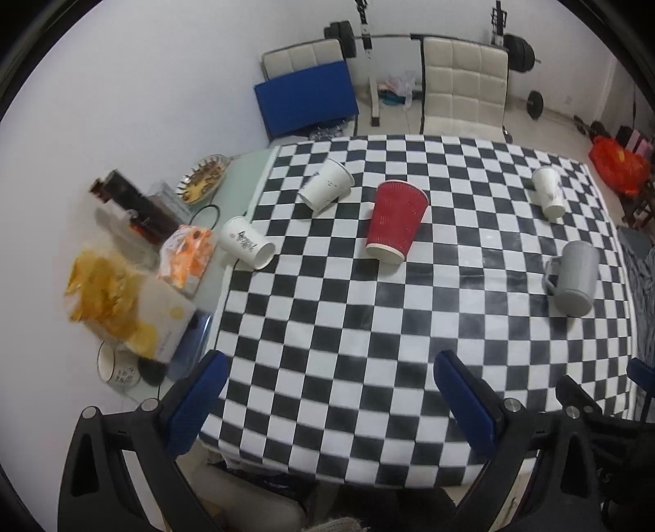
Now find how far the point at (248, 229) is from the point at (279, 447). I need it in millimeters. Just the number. 362
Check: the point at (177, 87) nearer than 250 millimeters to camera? no
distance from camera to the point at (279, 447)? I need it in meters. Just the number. 0.317
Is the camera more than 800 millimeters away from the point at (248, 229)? no
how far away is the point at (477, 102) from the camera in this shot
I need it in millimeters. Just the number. 776
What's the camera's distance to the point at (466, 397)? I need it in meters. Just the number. 0.084
